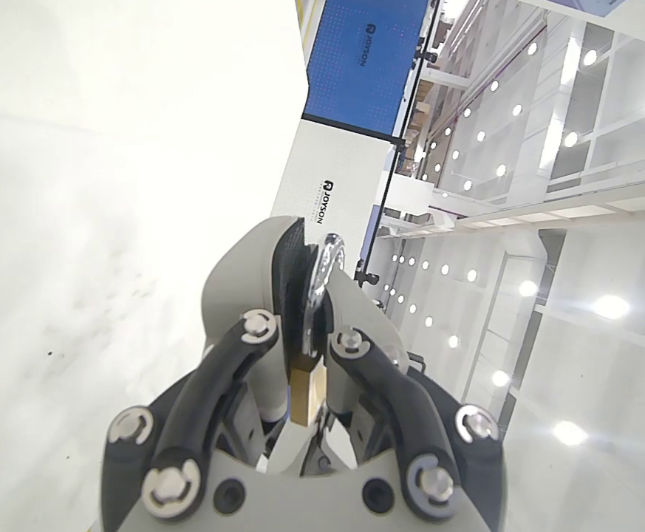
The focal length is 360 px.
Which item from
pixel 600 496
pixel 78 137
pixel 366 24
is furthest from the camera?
pixel 600 496

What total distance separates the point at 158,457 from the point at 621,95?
523.8 centimetres

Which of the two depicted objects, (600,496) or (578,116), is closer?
(600,496)

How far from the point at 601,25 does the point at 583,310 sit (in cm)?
284.6

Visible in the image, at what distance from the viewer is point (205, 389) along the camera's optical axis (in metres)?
0.074

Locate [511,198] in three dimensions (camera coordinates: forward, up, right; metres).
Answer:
(4.807, 0.922, 2.584)

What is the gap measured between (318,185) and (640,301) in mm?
3375

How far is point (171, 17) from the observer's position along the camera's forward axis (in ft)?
0.619

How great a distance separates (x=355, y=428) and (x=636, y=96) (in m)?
5.103

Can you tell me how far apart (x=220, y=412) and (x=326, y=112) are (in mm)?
3303

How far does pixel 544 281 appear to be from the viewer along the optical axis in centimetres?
450.4

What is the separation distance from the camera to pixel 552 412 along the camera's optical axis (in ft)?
13.355

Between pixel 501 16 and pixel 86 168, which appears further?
pixel 501 16

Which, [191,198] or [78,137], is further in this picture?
[191,198]

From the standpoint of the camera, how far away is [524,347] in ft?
15.288

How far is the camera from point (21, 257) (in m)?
0.144

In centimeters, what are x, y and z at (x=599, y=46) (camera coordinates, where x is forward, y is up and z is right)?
(390.7, 256.3, 326.0)

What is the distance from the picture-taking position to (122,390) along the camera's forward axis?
288 mm

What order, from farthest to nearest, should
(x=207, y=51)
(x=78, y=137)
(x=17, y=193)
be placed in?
(x=207, y=51), (x=78, y=137), (x=17, y=193)

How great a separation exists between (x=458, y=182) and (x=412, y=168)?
0.811m

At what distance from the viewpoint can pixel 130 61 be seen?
16.9cm

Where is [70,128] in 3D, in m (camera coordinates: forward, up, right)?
(0.147, 0.061, -0.112)

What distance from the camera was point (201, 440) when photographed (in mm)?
66
